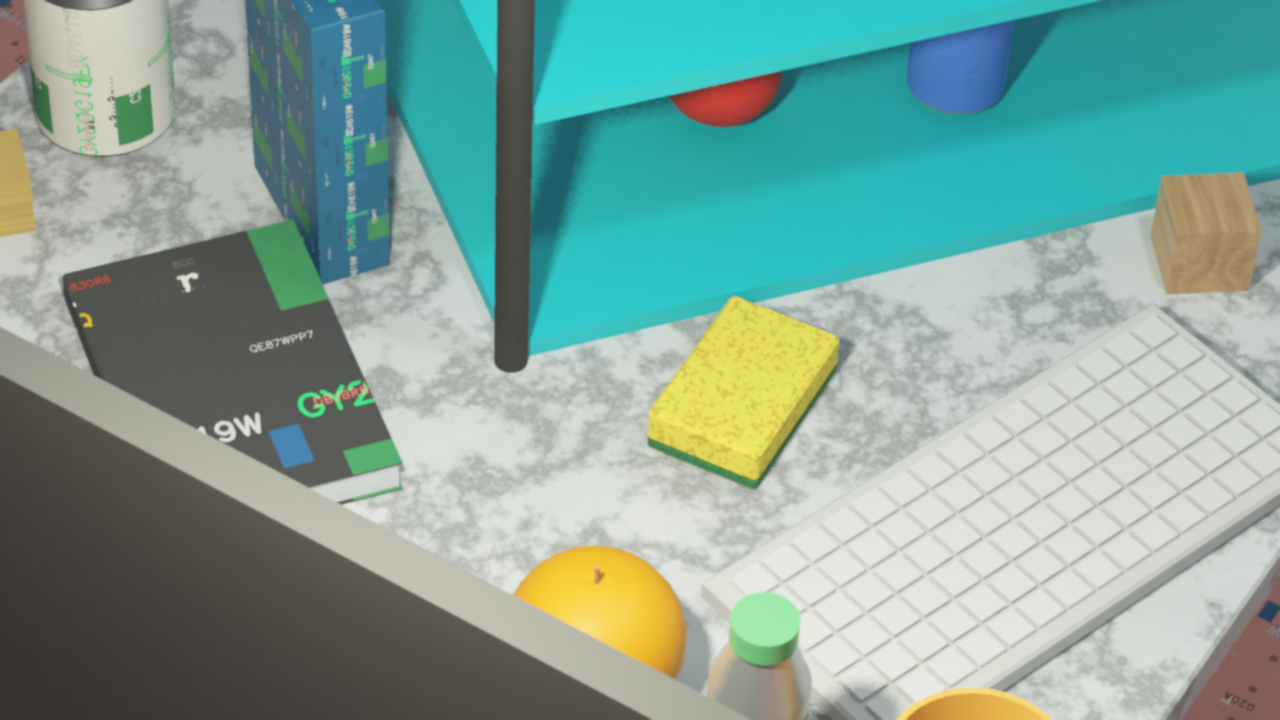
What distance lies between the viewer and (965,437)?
1827mm

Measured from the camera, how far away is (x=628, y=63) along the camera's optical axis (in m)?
1.774

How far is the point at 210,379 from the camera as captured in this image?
182.9 centimetres

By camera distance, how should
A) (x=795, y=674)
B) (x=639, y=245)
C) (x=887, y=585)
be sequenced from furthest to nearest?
(x=639, y=245), (x=887, y=585), (x=795, y=674)

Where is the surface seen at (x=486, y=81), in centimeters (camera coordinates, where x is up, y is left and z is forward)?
(14.9, 8.2, 199.7)

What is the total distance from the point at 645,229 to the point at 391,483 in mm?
212

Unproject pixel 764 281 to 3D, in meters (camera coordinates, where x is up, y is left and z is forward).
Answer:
(0.040, -0.063, 1.900)

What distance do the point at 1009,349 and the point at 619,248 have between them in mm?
205

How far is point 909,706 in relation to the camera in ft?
5.600

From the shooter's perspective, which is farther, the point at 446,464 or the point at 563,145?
the point at 563,145

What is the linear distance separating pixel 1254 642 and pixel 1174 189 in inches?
40.64

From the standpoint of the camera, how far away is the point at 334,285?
6.245 feet

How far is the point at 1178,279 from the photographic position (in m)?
1.912

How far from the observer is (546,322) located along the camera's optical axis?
1.875 meters

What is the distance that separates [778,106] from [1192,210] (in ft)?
0.766

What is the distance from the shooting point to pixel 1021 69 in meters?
2.018

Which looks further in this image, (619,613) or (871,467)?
(871,467)
